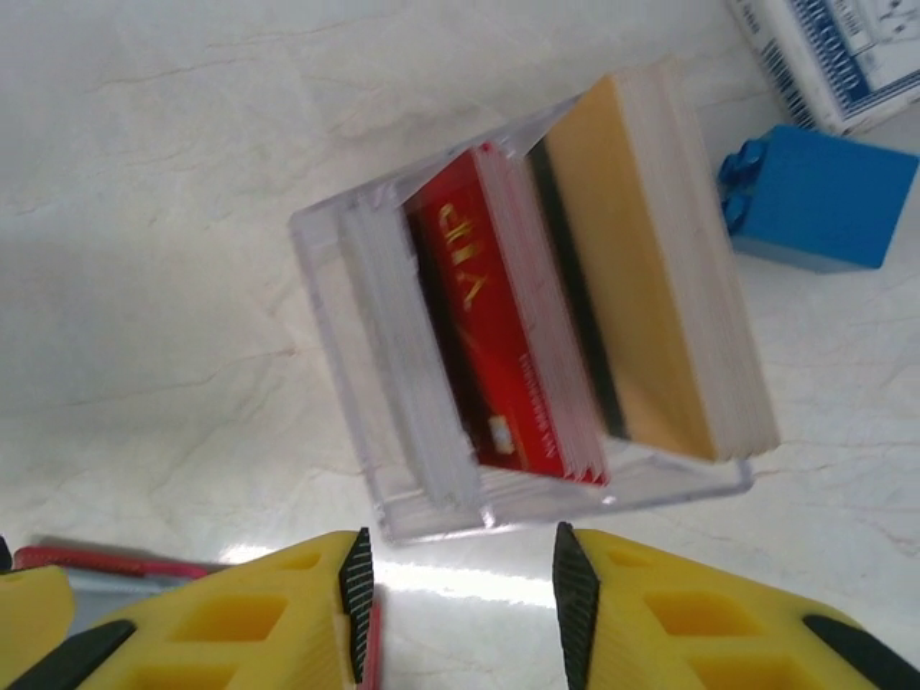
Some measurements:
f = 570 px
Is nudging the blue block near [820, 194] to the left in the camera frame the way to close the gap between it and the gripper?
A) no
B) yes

B

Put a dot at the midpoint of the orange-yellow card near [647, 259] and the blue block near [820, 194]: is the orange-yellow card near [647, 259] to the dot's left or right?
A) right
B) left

B

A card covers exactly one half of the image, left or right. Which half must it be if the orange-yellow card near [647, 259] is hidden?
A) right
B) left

A

